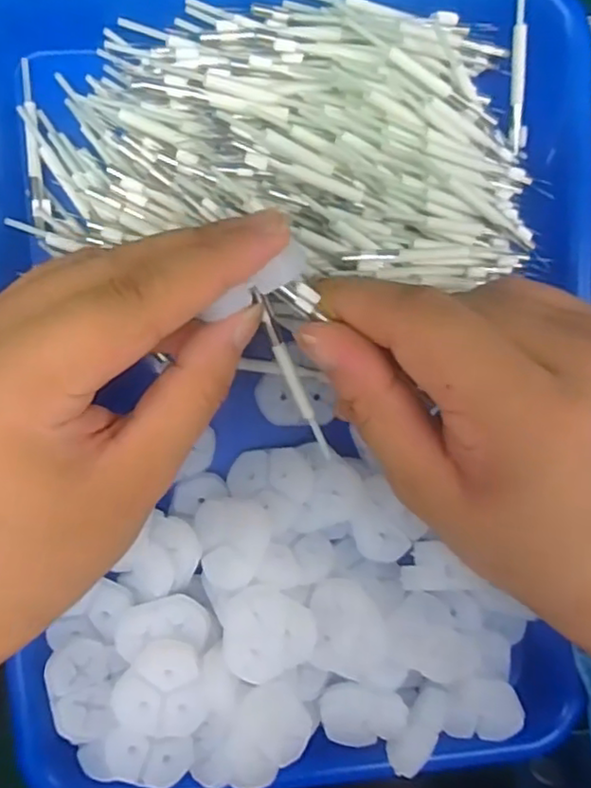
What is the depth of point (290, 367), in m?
0.214
